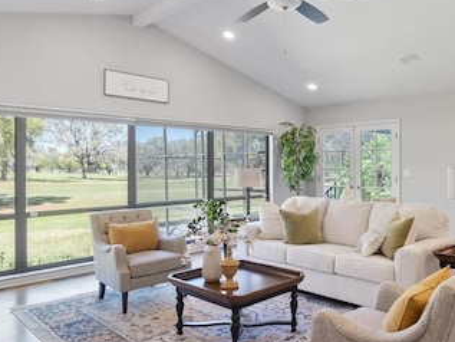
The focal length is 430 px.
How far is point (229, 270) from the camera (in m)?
3.412
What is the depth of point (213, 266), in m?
3.488
